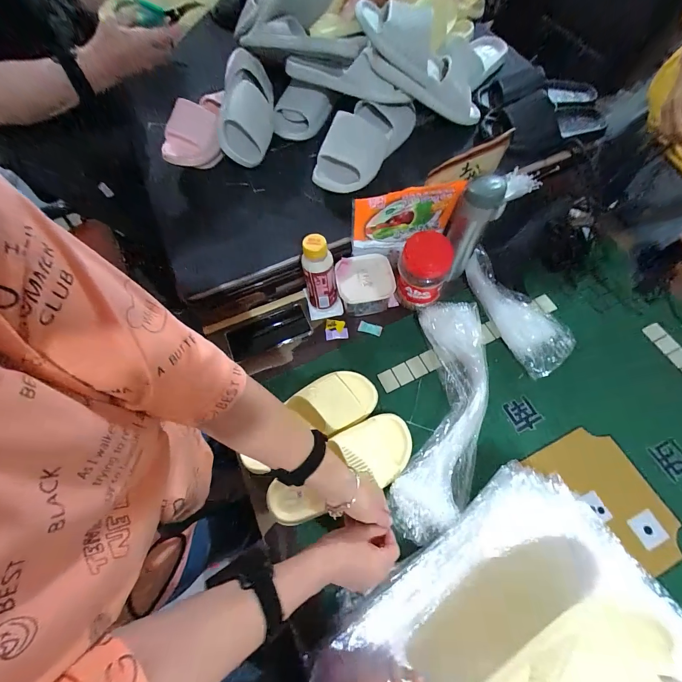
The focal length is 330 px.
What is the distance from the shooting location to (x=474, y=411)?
550 millimetres

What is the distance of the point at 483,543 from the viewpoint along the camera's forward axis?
44.8 centimetres

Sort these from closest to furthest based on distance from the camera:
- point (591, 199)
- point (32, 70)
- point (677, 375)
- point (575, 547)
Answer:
point (575, 547), point (32, 70), point (677, 375), point (591, 199)

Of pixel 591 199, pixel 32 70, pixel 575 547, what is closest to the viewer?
pixel 575 547

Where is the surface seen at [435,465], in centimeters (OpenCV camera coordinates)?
(14.7, 19.4, 50.5)

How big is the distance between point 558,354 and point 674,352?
0.229 meters

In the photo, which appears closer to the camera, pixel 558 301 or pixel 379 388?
pixel 379 388

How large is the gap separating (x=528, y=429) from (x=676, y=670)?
29.8 cm

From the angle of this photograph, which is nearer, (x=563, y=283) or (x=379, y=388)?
(x=379, y=388)

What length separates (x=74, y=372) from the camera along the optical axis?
204mm

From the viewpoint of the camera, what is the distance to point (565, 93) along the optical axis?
2.435 feet

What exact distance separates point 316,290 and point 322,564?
1.388 ft

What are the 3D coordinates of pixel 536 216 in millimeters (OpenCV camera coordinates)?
(403, -257, 671)

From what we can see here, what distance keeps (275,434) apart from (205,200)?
0.612 m

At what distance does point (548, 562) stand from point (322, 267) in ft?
1.759

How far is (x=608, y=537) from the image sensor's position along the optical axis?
1.406 ft

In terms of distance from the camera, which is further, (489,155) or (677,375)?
(677,375)

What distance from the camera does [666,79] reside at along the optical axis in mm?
641

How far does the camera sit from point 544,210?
2.177 feet

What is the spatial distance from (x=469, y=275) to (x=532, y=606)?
1.784 ft

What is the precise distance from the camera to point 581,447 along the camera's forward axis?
55.1 cm

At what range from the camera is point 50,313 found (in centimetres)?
18.0

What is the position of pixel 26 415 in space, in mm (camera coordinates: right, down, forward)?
(-168, 40, 174)
